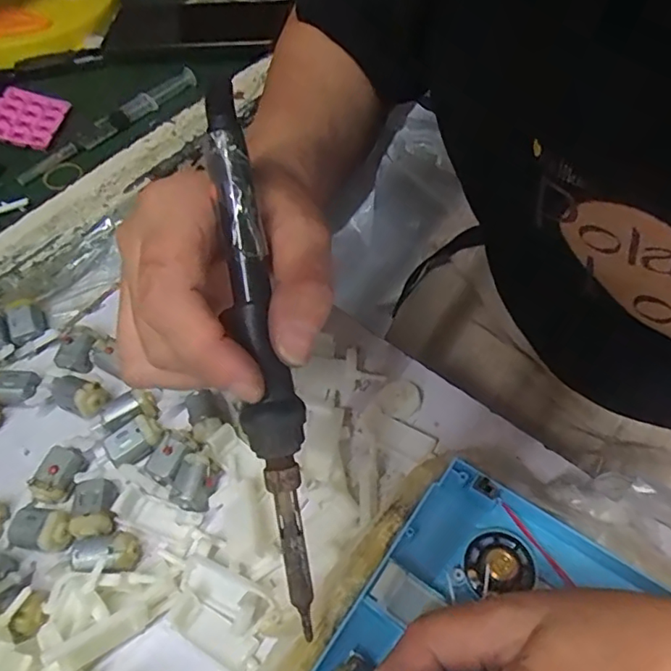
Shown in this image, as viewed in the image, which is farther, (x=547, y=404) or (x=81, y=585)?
(x=547, y=404)

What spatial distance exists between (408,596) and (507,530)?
0.172 ft

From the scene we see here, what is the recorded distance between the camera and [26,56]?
1.778ft

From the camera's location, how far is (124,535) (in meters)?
0.267

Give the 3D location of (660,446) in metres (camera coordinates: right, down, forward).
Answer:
(0.210, 0.071, 0.355)

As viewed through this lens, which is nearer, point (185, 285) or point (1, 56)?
point (185, 285)

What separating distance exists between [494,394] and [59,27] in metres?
0.548

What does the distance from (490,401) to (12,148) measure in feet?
1.406

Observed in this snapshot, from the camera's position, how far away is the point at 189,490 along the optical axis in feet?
0.898

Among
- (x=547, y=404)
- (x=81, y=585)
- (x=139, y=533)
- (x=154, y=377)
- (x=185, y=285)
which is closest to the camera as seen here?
(x=185, y=285)

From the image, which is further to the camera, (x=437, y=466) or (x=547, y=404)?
(x=547, y=404)

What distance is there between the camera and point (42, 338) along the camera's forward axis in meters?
0.340

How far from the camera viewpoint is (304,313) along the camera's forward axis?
185 millimetres

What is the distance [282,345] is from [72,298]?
0.810 feet

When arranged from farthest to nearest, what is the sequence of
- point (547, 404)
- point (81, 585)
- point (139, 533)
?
point (547, 404) > point (139, 533) > point (81, 585)

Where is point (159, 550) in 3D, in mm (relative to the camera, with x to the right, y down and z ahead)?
(-88, 108, 276)

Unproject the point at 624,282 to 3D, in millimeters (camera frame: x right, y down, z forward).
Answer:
(131, -24, 249)

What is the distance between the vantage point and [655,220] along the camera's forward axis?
0.202 metres

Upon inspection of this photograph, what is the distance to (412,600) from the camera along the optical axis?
222 mm

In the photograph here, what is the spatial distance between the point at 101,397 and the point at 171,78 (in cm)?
31.6

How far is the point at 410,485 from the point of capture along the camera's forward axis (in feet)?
0.823

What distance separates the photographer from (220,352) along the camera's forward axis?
0.569 feet

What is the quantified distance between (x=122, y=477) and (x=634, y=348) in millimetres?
454
